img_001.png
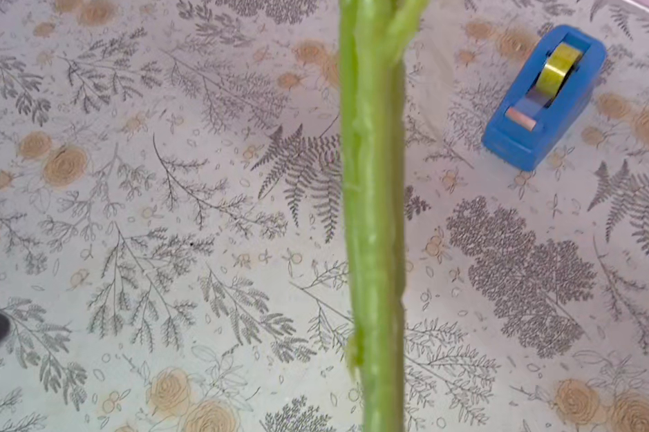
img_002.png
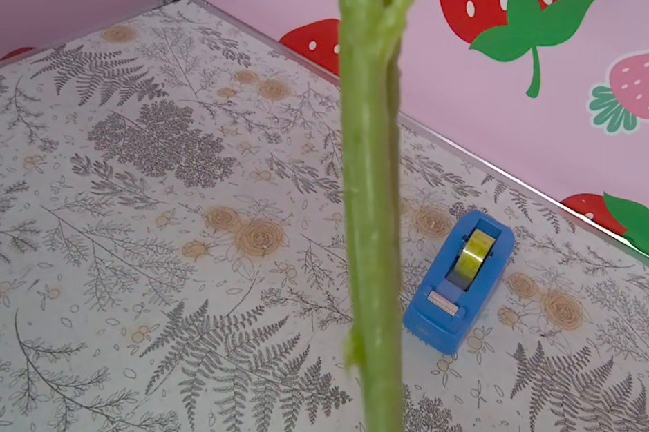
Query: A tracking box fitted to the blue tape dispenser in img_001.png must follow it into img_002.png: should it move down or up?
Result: Down.
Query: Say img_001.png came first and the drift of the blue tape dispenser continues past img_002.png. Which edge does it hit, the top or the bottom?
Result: The bottom.
